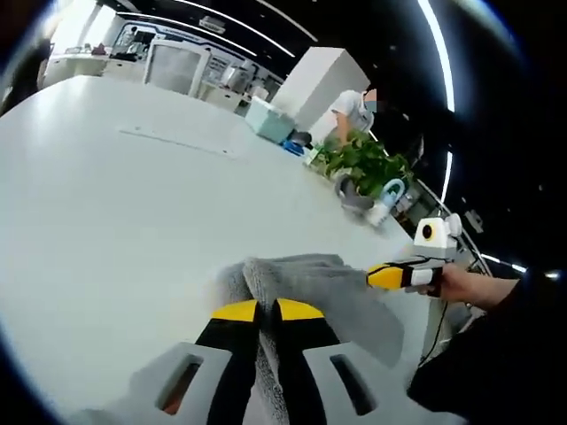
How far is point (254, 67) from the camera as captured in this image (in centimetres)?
501.8

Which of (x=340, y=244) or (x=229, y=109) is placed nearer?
(x=340, y=244)

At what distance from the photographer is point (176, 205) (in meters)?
0.199

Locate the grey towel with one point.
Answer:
(323, 283)

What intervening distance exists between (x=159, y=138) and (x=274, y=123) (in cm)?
51.8

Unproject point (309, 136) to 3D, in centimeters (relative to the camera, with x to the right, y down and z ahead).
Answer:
(15.7, -35.0, 78.3)

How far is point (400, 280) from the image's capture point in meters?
0.195

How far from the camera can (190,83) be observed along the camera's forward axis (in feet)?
2.453

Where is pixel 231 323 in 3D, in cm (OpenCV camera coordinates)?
(-2.1, 5.2, 7.8)

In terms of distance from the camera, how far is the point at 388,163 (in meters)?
0.569

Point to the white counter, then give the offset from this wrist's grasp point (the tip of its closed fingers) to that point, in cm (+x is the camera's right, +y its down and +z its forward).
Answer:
(115, 204), offset (-16.4, -6.2, 1.9)

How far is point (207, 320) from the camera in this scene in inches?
4.91

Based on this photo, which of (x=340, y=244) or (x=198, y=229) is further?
(x=340, y=244)

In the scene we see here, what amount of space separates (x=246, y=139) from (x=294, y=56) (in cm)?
513.4

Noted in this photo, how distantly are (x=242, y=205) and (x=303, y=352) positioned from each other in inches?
9.41

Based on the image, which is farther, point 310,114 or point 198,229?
point 310,114

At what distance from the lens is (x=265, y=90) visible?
277.9 centimetres

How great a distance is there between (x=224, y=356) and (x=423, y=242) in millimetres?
323

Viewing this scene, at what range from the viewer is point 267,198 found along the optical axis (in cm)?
34.0

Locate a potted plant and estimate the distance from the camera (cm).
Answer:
[368, 164], 60.5 cm
